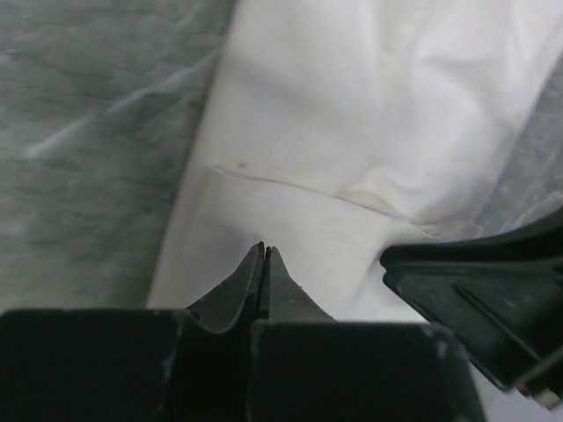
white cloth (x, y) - [369, 114]
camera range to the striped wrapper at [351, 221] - Not found.
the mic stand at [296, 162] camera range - Not visible.
